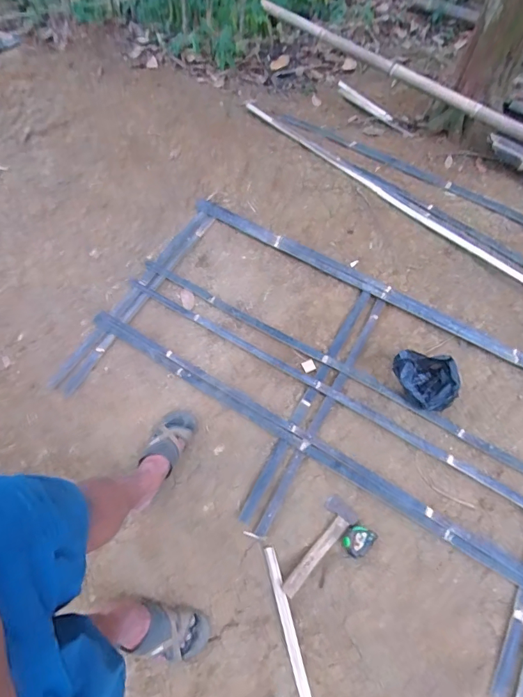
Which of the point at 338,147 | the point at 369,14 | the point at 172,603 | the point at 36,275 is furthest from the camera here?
the point at 369,14

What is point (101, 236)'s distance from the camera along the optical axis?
1.583 metres

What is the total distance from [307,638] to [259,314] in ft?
3.033

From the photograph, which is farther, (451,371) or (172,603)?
(451,371)

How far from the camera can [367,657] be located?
0.965 metres

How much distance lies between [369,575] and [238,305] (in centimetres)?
89.4

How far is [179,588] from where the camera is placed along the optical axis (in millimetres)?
1055

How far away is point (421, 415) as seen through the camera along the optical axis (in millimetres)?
1194

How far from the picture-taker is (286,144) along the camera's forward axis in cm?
169.3

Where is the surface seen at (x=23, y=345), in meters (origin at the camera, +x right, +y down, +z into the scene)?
(-0.796, -0.010, 1.360)

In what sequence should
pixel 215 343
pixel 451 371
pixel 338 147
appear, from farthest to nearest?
pixel 338 147 → pixel 215 343 → pixel 451 371

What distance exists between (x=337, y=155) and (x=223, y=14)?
3.866 feet

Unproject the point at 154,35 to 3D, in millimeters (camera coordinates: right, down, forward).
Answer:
(-570, -1665, 2158)

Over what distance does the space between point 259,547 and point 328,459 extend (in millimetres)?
300

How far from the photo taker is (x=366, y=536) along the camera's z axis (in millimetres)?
1053

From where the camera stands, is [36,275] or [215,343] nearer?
[215,343]

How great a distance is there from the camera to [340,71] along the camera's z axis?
1933 millimetres

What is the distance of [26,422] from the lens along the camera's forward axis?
4.135ft

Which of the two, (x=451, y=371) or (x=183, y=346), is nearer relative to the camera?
(x=451, y=371)

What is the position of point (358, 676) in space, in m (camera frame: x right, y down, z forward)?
(0.227, 0.769, 0.952)

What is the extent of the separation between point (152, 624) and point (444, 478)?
85.2 cm

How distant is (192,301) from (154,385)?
32.3cm

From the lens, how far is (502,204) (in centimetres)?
150.8
